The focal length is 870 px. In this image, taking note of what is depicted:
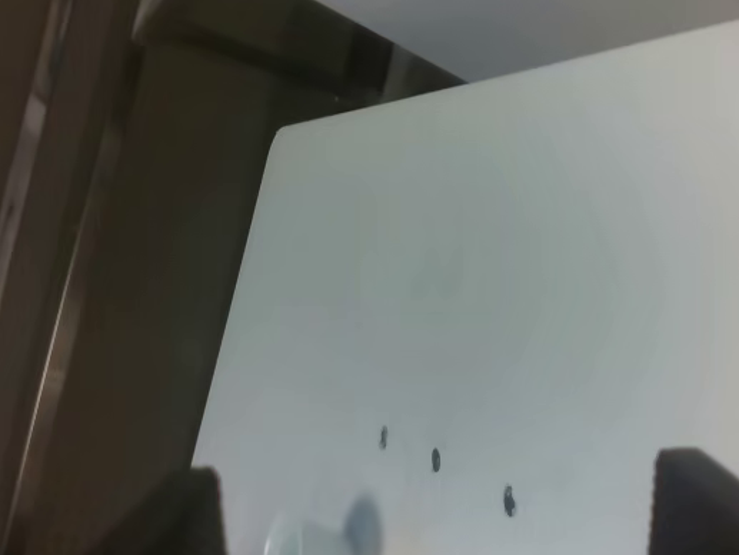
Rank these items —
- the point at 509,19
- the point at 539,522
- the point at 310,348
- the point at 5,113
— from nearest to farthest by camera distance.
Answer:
the point at 539,522, the point at 310,348, the point at 509,19, the point at 5,113

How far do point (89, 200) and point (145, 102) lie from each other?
0.20 m

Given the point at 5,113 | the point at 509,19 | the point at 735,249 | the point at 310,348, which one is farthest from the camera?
the point at 5,113

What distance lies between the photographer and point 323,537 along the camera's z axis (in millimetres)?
458

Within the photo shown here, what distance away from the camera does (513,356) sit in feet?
1.21

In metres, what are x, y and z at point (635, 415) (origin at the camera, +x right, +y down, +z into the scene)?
(0.091, 0.047, 0.295)

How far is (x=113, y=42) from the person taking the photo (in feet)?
5.03

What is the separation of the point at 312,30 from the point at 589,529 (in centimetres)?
140.6

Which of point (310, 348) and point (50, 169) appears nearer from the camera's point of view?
point (310, 348)

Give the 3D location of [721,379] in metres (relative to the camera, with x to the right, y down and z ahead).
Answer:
(0.108, 0.031, 0.264)

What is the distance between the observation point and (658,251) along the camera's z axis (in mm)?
302

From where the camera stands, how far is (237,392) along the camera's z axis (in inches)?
28.96

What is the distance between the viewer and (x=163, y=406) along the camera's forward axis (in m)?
1.56

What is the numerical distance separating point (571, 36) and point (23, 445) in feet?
3.97

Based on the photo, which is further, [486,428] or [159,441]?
[159,441]

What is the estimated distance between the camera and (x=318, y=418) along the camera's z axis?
559 millimetres

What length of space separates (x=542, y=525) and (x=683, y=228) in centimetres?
12.3

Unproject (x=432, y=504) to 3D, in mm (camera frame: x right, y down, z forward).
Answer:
(29, 106, 407)

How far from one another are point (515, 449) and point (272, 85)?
52.10 inches

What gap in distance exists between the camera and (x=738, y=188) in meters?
0.28

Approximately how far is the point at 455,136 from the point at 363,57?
1.20 meters

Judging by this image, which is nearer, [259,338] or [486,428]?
[486,428]

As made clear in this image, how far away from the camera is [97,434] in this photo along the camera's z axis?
5.045ft
